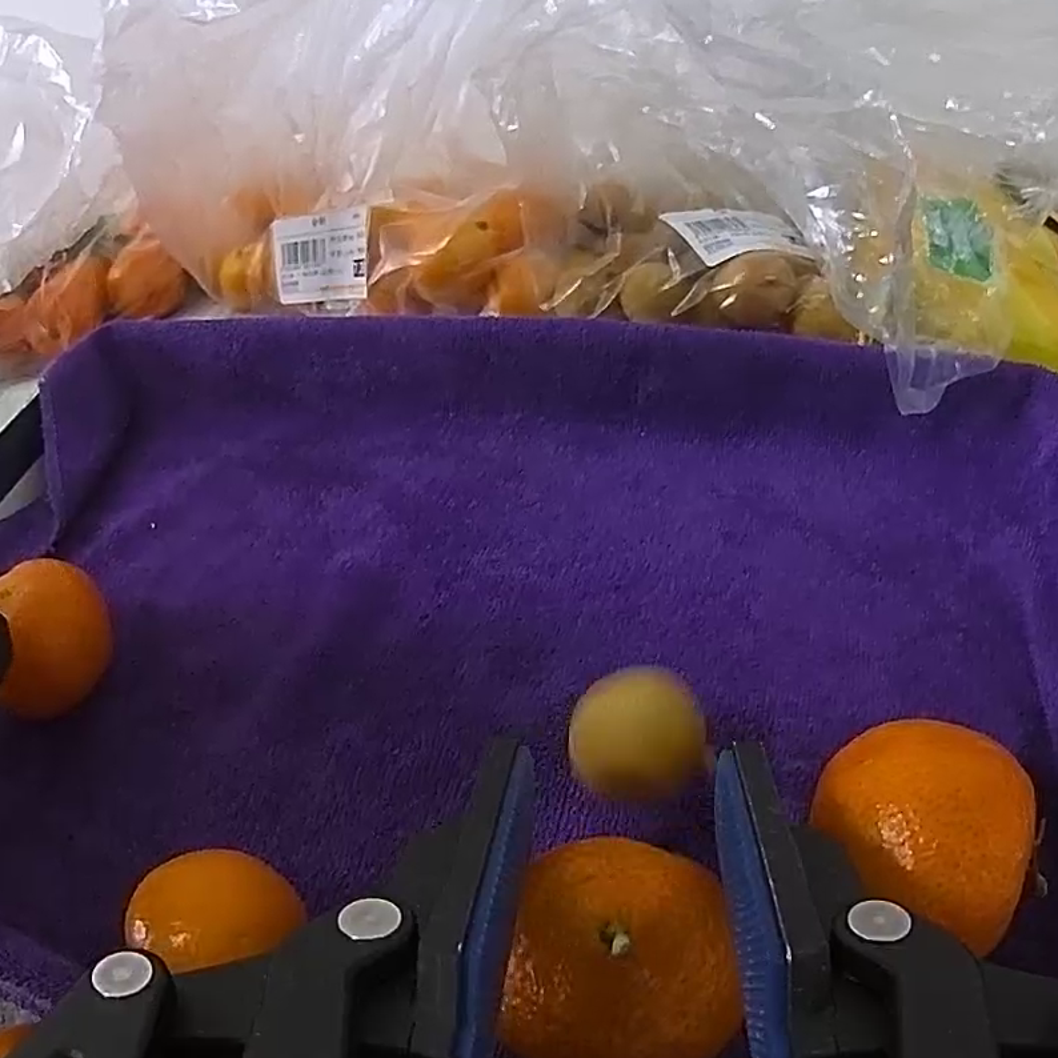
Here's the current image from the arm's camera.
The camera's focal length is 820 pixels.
Operator: Looking from the camera, where would a wedge on the small pale round fruit at pixel 641,722 stop it from drifting sideways into the tangerine at pixel 929,806, left or right? Answer in JSON.
Robot: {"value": "right"}
Operator: If this photo were turned upside down, would the small pale round fruit at pixel 641,722 show up to the right or left of the tangerine at pixel 929,806? Answer in JSON.
Robot: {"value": "right"}
Operator: Suppose a fan blew on the purple towel at pixel 367,548 from the side that faces away from the centre of the picture. Which way would it get pushed, left or right? Answer in JSON.
Robot: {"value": "right"}
